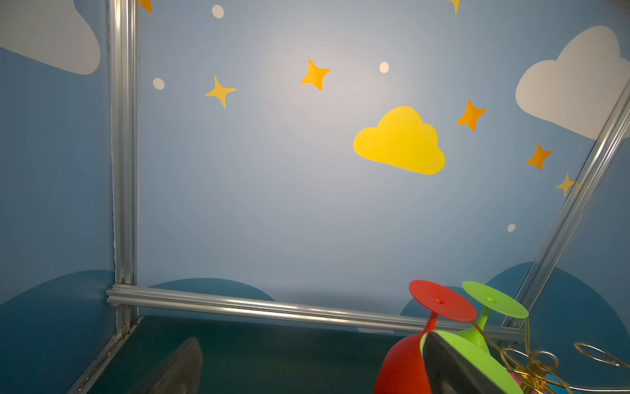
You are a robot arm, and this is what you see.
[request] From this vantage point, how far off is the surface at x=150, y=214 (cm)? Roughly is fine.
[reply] 50cm
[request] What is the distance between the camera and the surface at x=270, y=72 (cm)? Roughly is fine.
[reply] 45cm
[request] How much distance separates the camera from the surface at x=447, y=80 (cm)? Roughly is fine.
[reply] 51cm
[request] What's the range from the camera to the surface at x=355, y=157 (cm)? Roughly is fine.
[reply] 53cm
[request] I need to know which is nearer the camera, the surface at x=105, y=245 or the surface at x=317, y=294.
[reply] the surface at x=105, y=245
